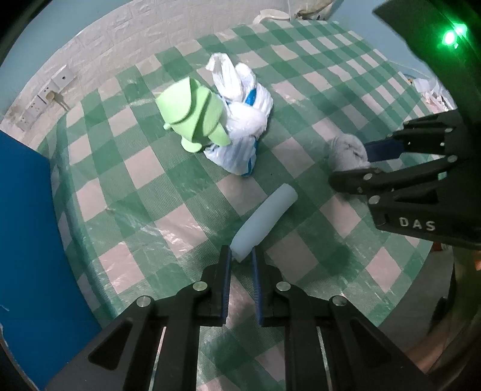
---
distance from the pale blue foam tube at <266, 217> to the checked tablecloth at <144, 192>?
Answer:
10.1 centimetres
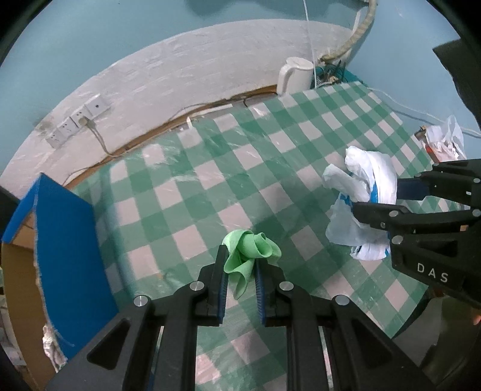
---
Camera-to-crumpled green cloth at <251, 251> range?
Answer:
10.8 centimetres
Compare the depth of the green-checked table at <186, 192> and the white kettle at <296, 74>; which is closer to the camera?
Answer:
the green-checked table
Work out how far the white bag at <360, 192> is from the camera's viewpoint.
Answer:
12.2 centimetres
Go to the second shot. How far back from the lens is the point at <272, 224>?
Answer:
21.4 centimetres
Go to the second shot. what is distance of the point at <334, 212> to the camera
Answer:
15.6 centimetres
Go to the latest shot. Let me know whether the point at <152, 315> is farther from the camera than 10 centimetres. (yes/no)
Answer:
no
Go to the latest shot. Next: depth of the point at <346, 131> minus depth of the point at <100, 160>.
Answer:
-42.4 centimetres
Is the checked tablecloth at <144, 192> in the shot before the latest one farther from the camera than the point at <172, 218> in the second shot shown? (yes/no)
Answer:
no
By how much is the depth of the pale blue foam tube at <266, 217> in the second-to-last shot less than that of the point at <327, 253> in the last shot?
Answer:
7.3 centimetres
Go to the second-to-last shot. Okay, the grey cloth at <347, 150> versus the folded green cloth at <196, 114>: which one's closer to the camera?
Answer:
the folded green cloth
